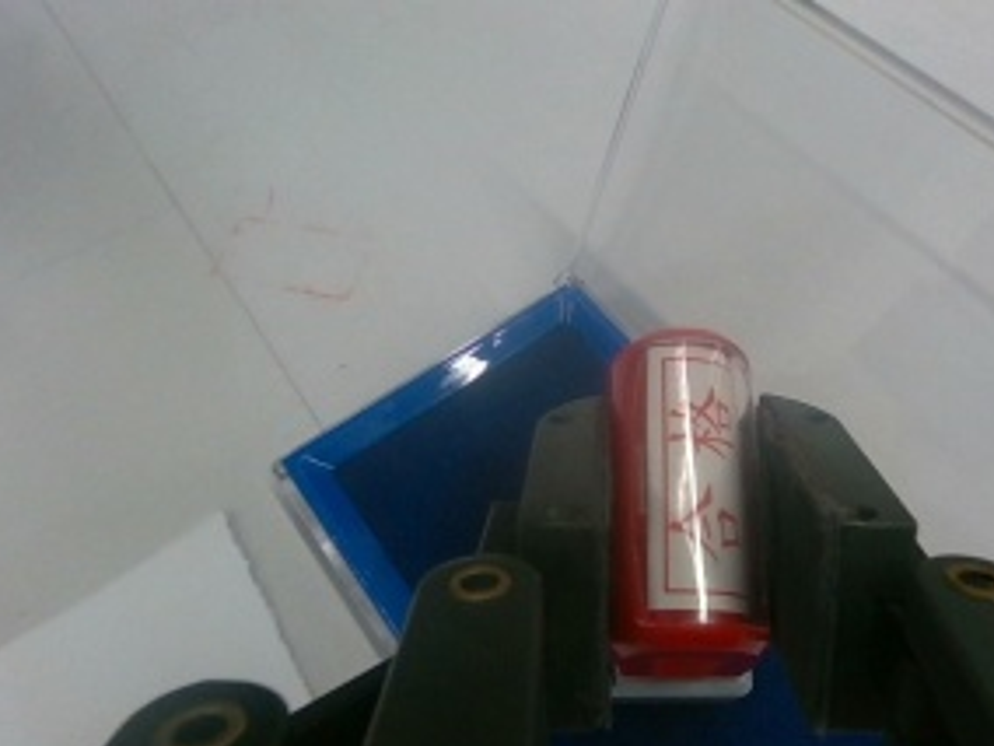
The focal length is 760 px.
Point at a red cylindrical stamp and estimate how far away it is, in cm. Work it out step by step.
Location: (684, 551)
Edge pixels: (684, 330), (690, 677)
Size in pixels = sqrt((690 - 684)^2 + (677 - 330)^2) = 347 px
Actual size ≈ 4.3 cm
Distance from the camera = focal length * actual size / size in pixels = 760 * 4.3 / 347 = 9.4 cm
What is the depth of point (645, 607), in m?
0.08
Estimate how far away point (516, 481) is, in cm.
16.9
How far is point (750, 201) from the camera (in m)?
0.23
